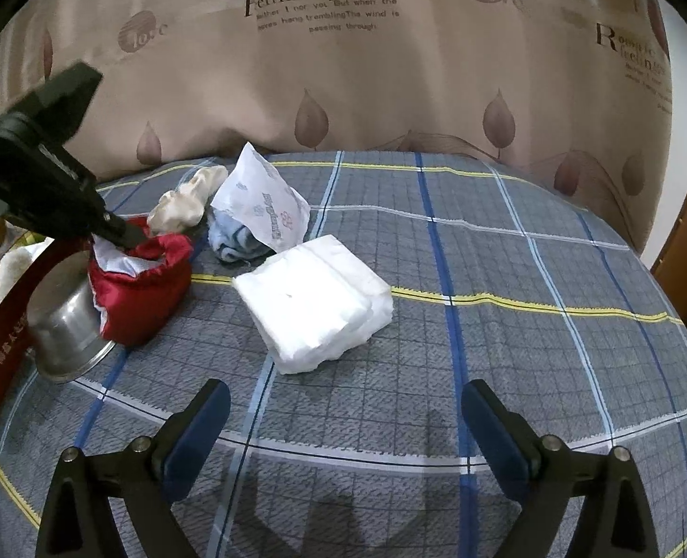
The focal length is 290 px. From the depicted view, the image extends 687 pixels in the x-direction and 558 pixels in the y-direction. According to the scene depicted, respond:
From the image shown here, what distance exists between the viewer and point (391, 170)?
0.343 metres

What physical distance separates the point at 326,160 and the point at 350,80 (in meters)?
0.115

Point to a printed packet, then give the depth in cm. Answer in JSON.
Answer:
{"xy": [265, 205], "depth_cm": 18.7}

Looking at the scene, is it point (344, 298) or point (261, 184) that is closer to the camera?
point (344, 298)

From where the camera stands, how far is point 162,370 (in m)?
0.142

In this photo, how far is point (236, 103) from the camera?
339 millimetres

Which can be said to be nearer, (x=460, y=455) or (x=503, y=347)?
(x=460, y=455)

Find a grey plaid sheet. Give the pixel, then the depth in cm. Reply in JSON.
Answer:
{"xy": [513, 357], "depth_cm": 15.2}

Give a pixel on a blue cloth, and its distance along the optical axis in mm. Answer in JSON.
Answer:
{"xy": [229, 248], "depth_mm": 208}

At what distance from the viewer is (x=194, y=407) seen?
0.079 metres

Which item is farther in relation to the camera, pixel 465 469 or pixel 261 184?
pixel 261 184

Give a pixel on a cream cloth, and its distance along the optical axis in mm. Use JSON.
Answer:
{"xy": [184, 205], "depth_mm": 210}

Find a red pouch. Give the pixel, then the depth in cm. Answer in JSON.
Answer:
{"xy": [144, 286], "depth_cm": 15.0}

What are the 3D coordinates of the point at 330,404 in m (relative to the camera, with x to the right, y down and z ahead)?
(-0.006, 0.060, 0.132)

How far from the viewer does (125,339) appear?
0.143 m

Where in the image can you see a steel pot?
(64, 338)

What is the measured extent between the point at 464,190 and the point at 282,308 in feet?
0.913

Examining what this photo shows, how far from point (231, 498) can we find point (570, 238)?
370 mm

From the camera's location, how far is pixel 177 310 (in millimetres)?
180

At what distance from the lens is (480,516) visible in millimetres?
84

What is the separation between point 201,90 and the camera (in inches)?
12.81

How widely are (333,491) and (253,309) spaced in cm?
8.7

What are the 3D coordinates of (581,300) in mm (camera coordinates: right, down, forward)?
(204, 14, 188)
